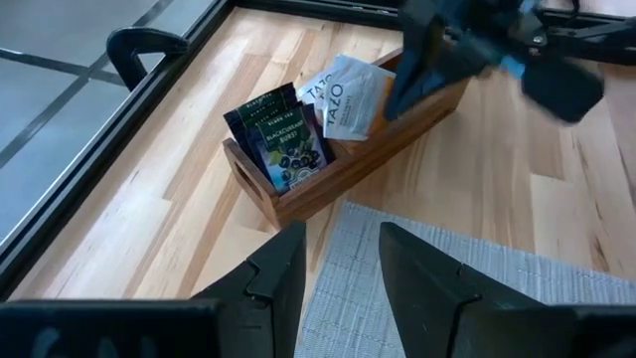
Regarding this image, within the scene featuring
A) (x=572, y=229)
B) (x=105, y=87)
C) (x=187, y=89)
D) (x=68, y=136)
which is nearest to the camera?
(x=572, y=229)

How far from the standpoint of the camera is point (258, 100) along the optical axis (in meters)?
0.268

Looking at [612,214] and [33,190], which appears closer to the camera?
[612,214]

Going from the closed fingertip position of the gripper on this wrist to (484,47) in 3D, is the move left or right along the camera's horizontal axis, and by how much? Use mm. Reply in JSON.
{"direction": "right", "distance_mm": 98}

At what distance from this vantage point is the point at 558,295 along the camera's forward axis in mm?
252

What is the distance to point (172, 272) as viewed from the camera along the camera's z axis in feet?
0.888

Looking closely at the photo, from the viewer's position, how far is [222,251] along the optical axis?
0.280 m

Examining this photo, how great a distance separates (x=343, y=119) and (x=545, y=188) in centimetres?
20.6

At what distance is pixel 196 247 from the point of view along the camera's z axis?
28.3 cm

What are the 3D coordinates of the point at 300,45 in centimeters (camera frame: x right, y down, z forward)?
(-2.7, -18.6, 43.7)

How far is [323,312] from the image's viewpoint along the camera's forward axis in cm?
25.0

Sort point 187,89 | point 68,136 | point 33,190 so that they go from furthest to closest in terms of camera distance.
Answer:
point 68,136
point 33,190
point 187,89

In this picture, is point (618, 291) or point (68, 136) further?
point (68, 136)

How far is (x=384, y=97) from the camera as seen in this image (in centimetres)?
29.2

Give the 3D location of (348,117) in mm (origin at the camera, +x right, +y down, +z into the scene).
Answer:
(25, -57, 286)

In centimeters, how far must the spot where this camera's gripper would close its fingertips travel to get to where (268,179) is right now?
17.0

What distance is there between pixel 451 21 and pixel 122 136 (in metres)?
0.332

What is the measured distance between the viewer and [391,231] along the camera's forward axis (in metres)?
0.097

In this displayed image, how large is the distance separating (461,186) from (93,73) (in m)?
2.232

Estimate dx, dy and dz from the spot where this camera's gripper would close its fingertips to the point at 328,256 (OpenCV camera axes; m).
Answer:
(-0.003, 0.044, 0.165)

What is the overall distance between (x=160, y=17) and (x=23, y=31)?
0.875 m

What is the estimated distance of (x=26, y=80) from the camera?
6.030ft

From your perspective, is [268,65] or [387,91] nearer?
[387,91]

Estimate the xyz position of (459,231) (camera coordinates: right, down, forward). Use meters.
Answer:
(0.124, 0.044, 0.284)

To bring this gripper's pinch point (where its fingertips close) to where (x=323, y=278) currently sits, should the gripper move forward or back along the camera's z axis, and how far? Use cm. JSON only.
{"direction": "forward", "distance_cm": 15.5}

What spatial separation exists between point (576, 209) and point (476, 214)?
0.308ft

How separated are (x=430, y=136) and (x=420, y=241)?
0.910ft
